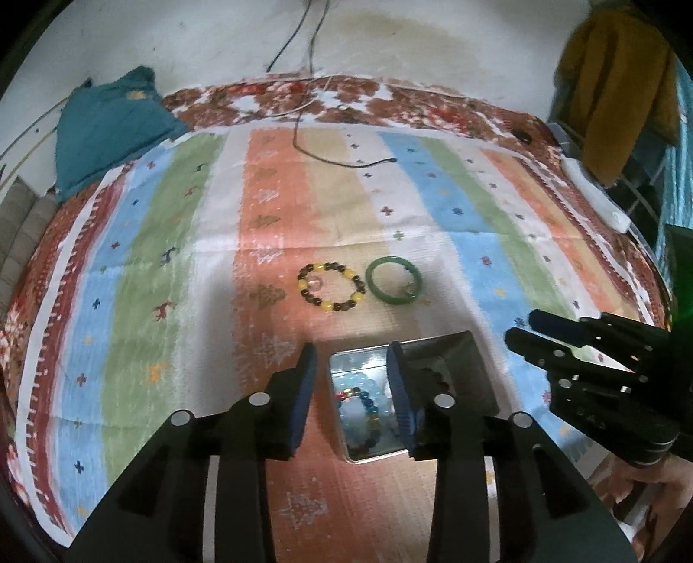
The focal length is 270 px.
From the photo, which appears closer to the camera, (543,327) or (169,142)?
(543,327)

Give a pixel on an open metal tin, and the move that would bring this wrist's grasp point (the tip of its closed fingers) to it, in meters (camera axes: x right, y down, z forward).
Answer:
(459,347), offset (0.109, 0.026, 0.115)

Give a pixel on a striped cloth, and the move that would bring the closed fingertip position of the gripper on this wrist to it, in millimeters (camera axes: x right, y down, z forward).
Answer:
[173,260], offset (-239, -69, 171)

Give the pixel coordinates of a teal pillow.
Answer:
(108, 134)

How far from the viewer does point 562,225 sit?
1.742ft

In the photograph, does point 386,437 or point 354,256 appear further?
point 354,256

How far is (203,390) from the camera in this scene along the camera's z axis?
22.0 centimetres

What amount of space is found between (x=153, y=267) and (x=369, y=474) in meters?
0.362

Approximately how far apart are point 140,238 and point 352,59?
88.9cm

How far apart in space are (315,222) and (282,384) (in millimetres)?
322

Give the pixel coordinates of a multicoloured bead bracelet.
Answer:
(365,397)

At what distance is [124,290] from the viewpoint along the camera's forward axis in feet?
0.870

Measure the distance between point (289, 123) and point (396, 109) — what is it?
14.46 inches

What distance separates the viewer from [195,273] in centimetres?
29.7

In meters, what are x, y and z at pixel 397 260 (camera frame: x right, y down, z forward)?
(0.064, -0.034, 0.362)

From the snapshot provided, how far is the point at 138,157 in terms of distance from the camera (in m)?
0.422

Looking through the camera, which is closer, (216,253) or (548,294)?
(216,253)

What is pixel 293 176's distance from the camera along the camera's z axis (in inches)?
17.37

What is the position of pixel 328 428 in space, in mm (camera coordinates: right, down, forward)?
(-21, 134, 225)

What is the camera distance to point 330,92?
0.697 m

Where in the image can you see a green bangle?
[393, 280]

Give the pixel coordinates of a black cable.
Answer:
(355,166)

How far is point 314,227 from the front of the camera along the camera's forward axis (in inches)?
14.77
